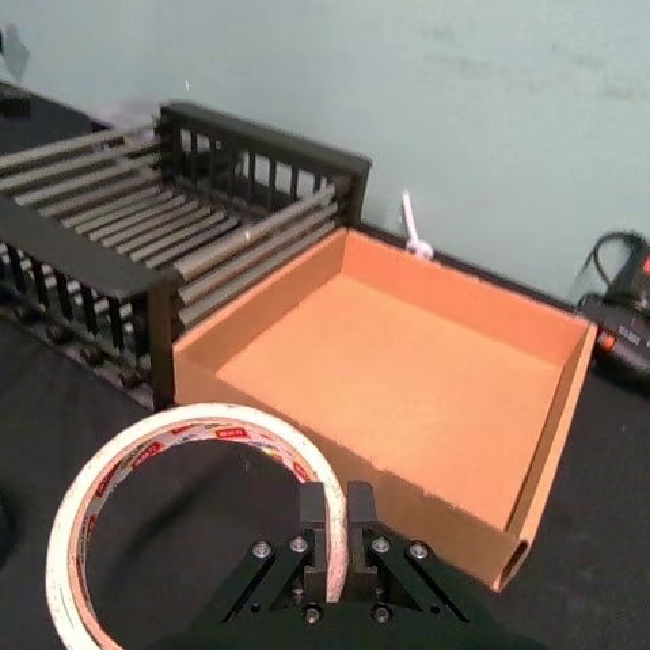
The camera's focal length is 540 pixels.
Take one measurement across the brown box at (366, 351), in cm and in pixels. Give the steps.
Real span ≈ 20.2 cm
Edge pixels: (256, 286), (557, 465)
Span in pixels = √((557 - 256)² + (465 - 286)²) = 350 px
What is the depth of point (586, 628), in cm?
23.0
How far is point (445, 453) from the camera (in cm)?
30.1
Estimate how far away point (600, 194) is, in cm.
41.8
